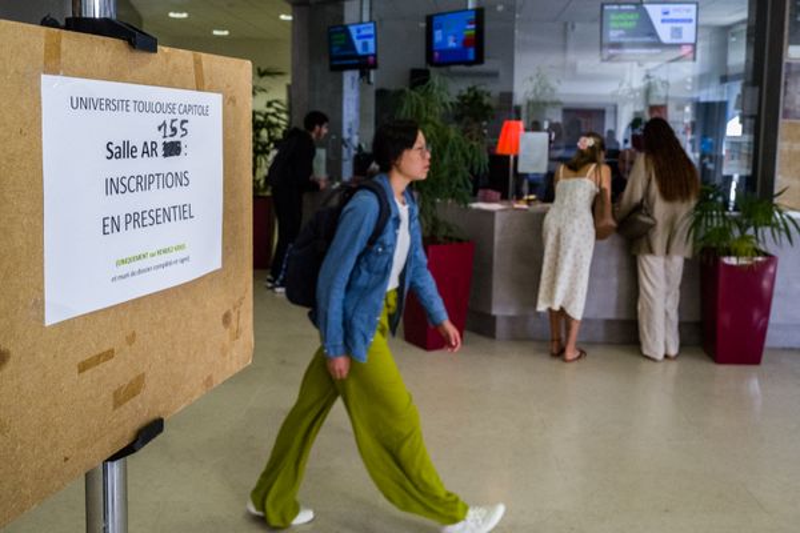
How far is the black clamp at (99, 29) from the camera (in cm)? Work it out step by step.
Endpoints: (45, 16), (158, 45)
Actual size ≈ 13.5 cm
Size in pixels = √((158 - 45)² + (45 - 16)²) = 117 px
Focal length ≈ 930 px
Distance = focal length × actual size / size in pixels = 930 × 13.5 / 117 = 107.3 cm
